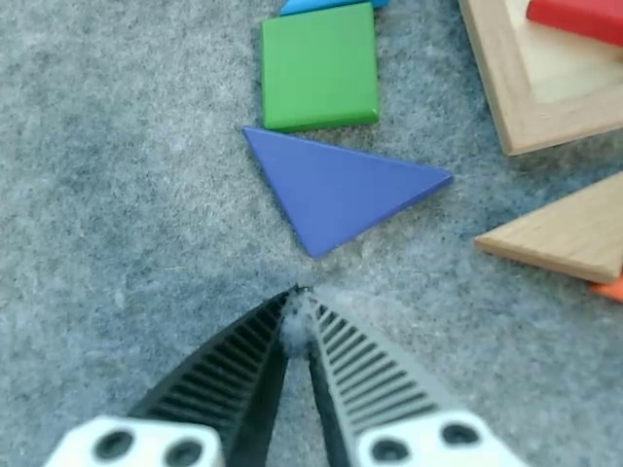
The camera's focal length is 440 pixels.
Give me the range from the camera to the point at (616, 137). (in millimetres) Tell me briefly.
The point at (616, 137) has a depth from the camera of 122 millimetres.

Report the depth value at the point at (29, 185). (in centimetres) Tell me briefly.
The depth of the point at (29, 185) is 15.7 centimetres.

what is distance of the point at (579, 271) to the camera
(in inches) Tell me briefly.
The depth of the point at (579, 271) is 4.4 inches.

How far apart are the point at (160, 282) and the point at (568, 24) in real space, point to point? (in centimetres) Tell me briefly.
The real-world distance between the point at (160, 282) and the point at (568, 24) is approximately 14.3 centimetres.

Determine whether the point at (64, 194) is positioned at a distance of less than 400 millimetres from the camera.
Yep

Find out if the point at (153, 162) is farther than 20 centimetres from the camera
Nope

